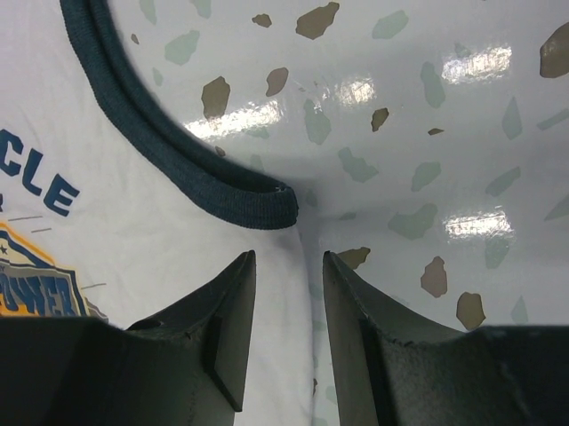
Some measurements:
What's the camera's distance to the spot at 451,275, in cm? A rough figure will do. Depth: 16 cm.
Find the distance between the spot at 320,350 and the camera. (in cm) A rough figure will do. About 20 cm from the camera.
Is the spot at 30,62 more in the foreground than the spot at 353,128? Answer yes or no. No
